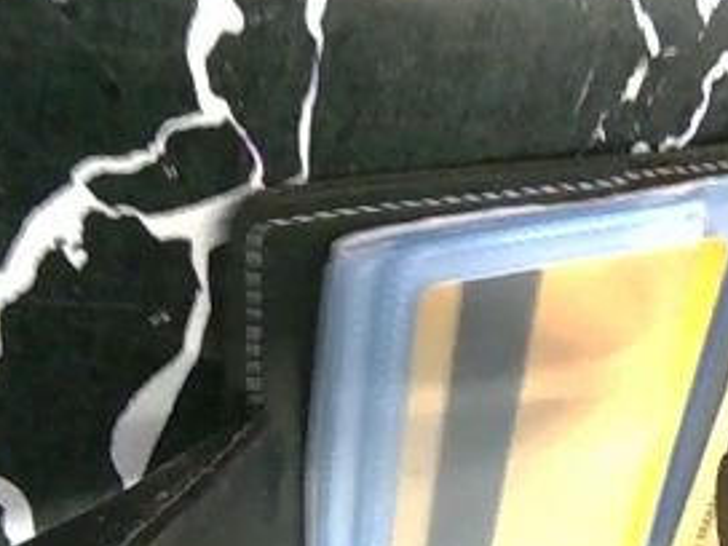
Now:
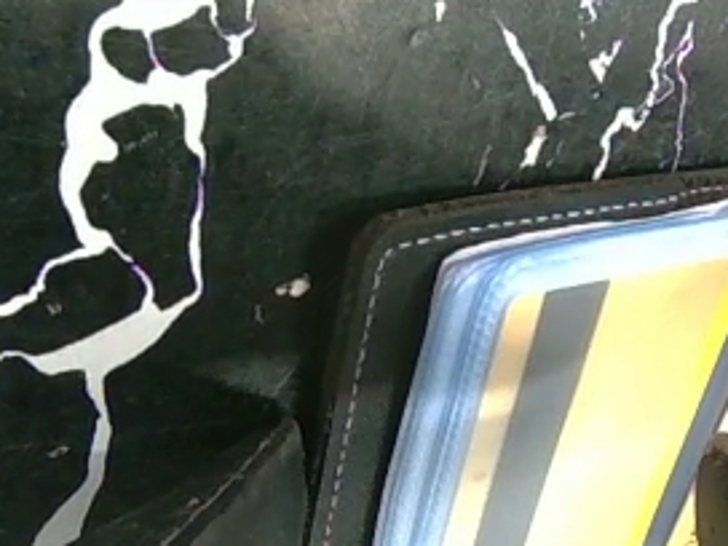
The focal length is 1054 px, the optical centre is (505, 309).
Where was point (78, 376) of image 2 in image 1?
[185, 244]
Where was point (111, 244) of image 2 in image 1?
[228, 115]
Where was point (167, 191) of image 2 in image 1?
[284, 69]
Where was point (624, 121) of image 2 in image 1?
[727, 68]
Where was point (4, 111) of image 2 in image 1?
out of view
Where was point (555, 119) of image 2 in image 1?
[658, 55]
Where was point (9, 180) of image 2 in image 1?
[143, 36]
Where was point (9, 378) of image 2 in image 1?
[122, 235]
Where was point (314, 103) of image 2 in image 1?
[429, 1]
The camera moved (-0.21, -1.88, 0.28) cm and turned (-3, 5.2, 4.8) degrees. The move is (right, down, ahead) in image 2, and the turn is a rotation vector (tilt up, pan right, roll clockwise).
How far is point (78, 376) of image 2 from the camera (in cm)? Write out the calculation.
Same point in image 1: (185, 244)
Lens distortion: small
With the camera's turn undone = (185, 244) rotated by (3, -5.2, -4.8) degrees = (69, 218)
Shift in y = 218 - 376 = -158 px
Pixels from centre = 218 - 309 = -91 px
Depth = (focal length × move down - pixels from centre × move ahead) / shift = (1054 × (-1.88) - (-91) × 0.28) / (-158) = (-1981.52 - (-25.48)) / (-158) = -1956.04 / (-158) = 12.4 cm
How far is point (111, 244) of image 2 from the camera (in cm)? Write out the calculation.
Same point in image 1: (228, 115)
Lens distortion: small
With the camera's turn undone = (228, 115) rotated by (3, -5.2, -4.8) degrees = (101, 80)
Shift in y = 80 - 244 = -164 px
Pixels from centre = 80 - 309 = -229 px
Depth = (focal length × move down - pixels from centre × move ahead) / shift = (1054 × (-1.88) - (-229) × 0.28) / (-164) = (-1981.52 - (-64.12)) / (-164) = -1917.4 / (-164) = 11.7 cm
